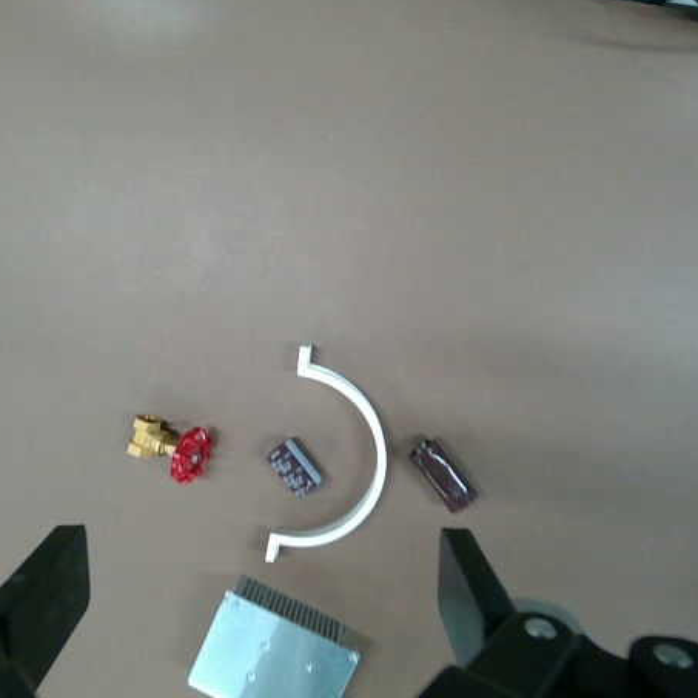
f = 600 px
How far does the hand need to go straight ahead to be even with the red handwheel at <194, 447> in centimeters? Answer: around 36.0 cm
Tool tip moves 20 cm along its heading. Still short of the red-handled brass valve at <153, 439> afterwards? Yes or no? Answer: yes
teleop check: sideways distance from claw to the red-handled brass valve at <153, 439> in centimeters? Answer: 12.5 cm left
The red handwheel at <194, 447> right of the gripper? Yes or no? Answer: no
